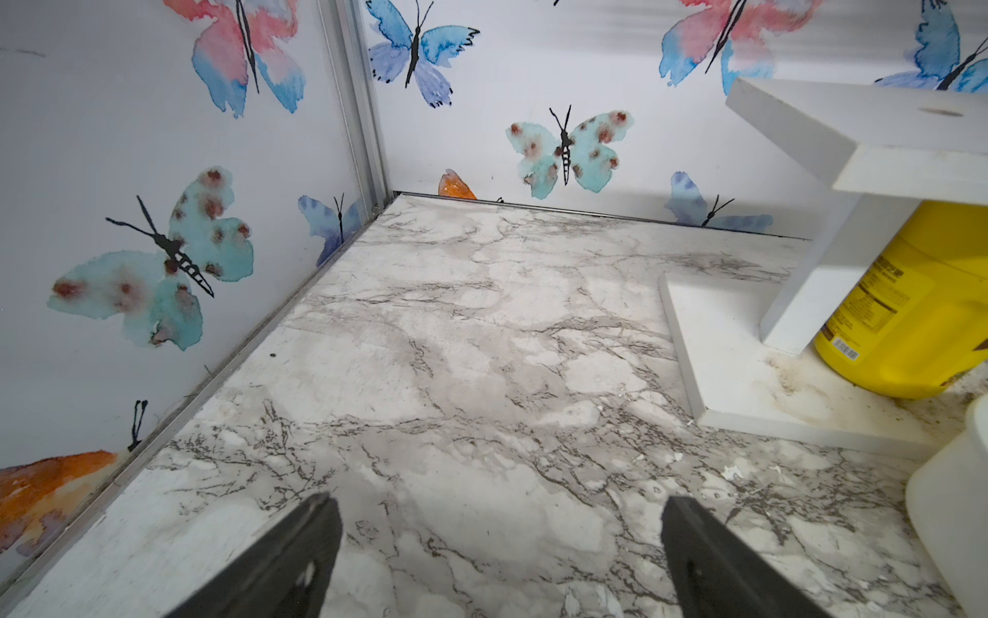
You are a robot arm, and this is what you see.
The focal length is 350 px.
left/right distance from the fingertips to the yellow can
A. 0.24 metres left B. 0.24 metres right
B
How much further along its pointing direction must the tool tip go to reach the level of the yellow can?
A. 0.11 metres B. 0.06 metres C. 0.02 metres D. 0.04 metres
A
